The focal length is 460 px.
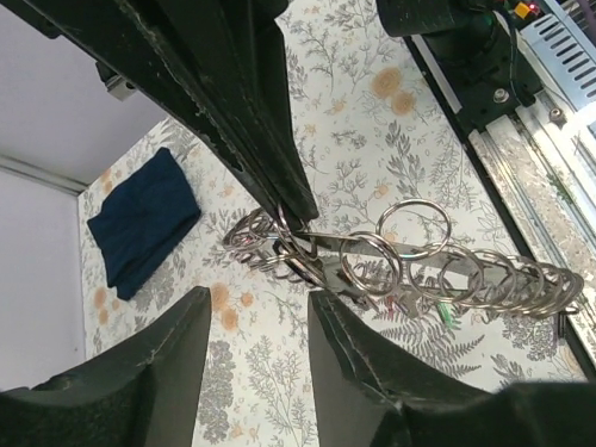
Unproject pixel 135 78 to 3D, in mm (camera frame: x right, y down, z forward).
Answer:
(-46, -41, 129)

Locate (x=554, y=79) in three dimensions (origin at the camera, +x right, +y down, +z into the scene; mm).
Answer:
(245, -138, 461)

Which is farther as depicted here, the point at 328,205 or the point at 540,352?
the point at 328,205

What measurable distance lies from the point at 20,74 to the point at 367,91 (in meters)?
0.57

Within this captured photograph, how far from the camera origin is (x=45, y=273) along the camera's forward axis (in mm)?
840

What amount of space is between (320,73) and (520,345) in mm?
420

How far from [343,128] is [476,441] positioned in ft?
1.87

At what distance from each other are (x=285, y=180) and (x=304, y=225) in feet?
0.07

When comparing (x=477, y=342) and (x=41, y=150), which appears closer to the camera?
(x=477, y=342)

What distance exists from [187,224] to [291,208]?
0.58 meters

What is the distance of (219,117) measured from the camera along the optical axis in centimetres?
13.3

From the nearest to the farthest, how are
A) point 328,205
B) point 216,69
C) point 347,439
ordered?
point 347,439, point 216,69, point 328,205

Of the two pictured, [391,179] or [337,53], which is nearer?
[391,179]

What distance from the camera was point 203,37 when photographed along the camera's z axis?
0.408ft

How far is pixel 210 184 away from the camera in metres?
0.71

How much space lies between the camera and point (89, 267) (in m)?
0.86

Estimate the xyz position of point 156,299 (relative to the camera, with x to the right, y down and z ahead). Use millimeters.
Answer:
(-225, 121, 721)

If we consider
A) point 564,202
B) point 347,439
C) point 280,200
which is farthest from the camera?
point 564,202

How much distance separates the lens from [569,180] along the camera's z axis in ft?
1.41

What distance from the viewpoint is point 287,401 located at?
0.53 metres

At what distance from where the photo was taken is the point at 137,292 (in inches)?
29.63

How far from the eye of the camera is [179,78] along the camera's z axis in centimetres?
12.8

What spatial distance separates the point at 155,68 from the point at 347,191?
1.466 ft
